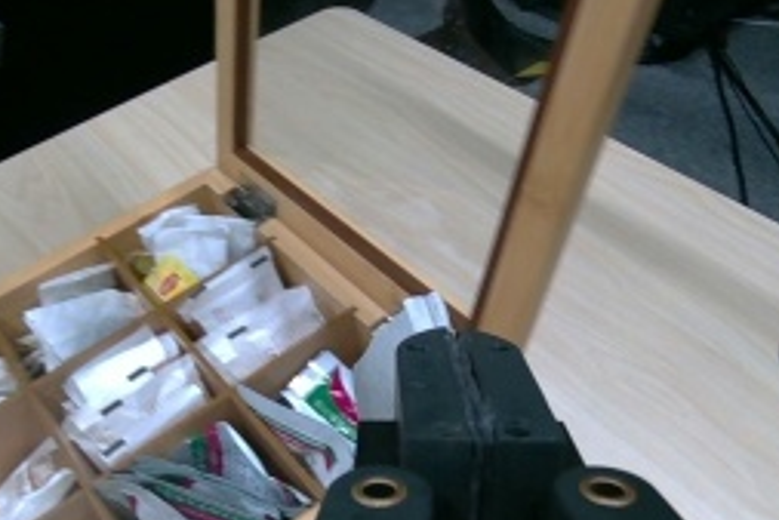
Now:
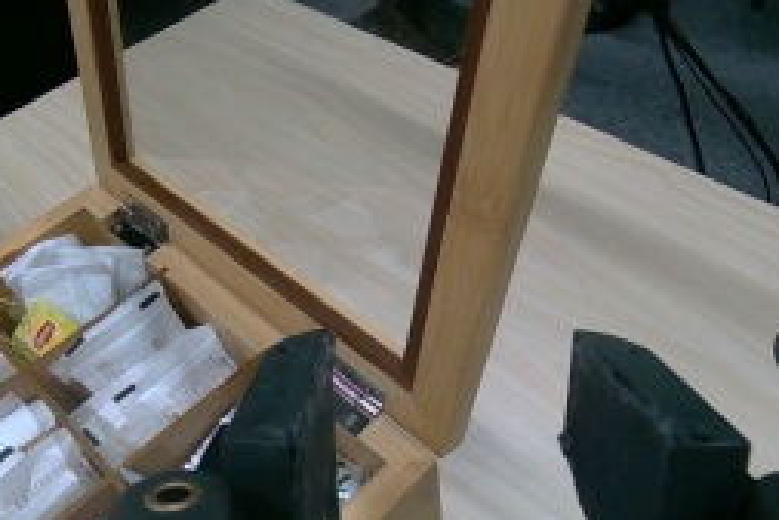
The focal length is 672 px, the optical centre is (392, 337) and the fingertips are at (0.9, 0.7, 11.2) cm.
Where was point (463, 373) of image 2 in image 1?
[516, 332]
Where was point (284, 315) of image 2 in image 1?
[374, 282]
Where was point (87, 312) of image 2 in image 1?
[205, 268]
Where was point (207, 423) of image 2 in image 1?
[299, 363]
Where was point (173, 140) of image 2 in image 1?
[268, 135]
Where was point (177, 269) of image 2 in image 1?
[282, 238]
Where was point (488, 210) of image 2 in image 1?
[549, 199]
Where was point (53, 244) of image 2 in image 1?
[180, 211]
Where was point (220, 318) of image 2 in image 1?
[318, 280]
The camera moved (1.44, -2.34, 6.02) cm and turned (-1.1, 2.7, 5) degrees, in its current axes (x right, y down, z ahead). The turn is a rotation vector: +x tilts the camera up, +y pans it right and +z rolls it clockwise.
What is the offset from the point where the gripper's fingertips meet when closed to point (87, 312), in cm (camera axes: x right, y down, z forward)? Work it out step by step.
Match in image 1: (205, 268)
Lens distortion: small
Without the rotation = (205, 268) rotated by (1.1, -2.7, -5) degrees = (164, 272)
Parallax in x = 164 - 87 = 77 px
Pixels from centre = 164 - 392 = -228 px
Depth = (focal length * move right - pixels from centre * move ahead) / parallax = (672 * 1.44 - (-228) * 6.02) / 77 = (967.68 - (-1372.56)) / 77 = 2340.24 / 77 = 30.4 cm
Right of the camera = (x - centre x) * depth / focal length = (87 - 392) * 30.4 / 672 = -13.8 cm
Down from the camera = (y - centre y) * depth / focal length = (312 - 337) * 30.4 / 672 = -1.1 cm
Offset = (right, down, depth) - fingertips = (-13.8, -1.1, 30.4) - (0.9, 0.7, 11.2) = (-14.7, -1.8, 19.2) cm
Between the fingers? no
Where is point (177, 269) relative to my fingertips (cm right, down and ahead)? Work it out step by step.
Match in image 1: (282, 238)
Lens distortion: small
Without the rotation = (282, 238) rotated by (1.1, -2.7, -5) degrees = (240, 235)
Parallax in x = 240 - 177 = 63 px
Pixels from centre = 240 - 392 = -152 px
Depth = (focal length * move right - pixels from centre * move ahead) / parallax = (672 * 1.44 - (-152) * 6.02) / 63 = (967.68 - (-915.04)) / 63 = 1882.72 / 63 = 29.9 cm
Right of the camera = (x - centre x) * depth / focal length = (177 - 392) * 29.9 / 672 = -9.6 cm
Down from the camera = (y - centre y) * depth / focal length = (269 - 337) * 29.9 / 672 = -3.0 cm
Offset = (right, down, depth) - fingertips = (-9.6, -3.0, 29.9) - (0.9, 0.7, 11.2) = (-10.5, -3.7, 18.7) cm
Between the fingers? no
